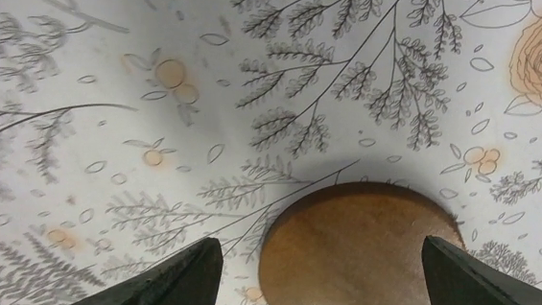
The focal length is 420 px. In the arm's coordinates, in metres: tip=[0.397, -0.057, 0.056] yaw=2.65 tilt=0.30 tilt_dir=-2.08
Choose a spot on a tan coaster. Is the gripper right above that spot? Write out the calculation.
Tan coaster: pixel (343, 287)
Going straight down, the gripper lands at: (321, 170)
Offset right in the image ≈ 0.011 m
Offset up in the image ≈ -0.065 m
Image right, in the arm's axes = (cos(yaw), sin(yaw)) = (cos(2.65), sin(2.65)) = (-0.882, 0.472)
Image up, in the arm's axes = (-sin(yaw), cos(yaw)) = (-0.472, -0.882)
Move = offset right × image right + offset up × image up = 0.011 × (-0.882, 0.472) + (-0.065) × (-0.472, -0.882) = (0.021, 0.063) m
Target = tip + move = (0.397, -0.057) + (0.021, 0.063) = (0.418, 0.006) m
Distance to move = √(0.021² + 0.063²) = 0.066 m
Lined up (within 0.02 m)? 0.066 ≥ 0.02, so no
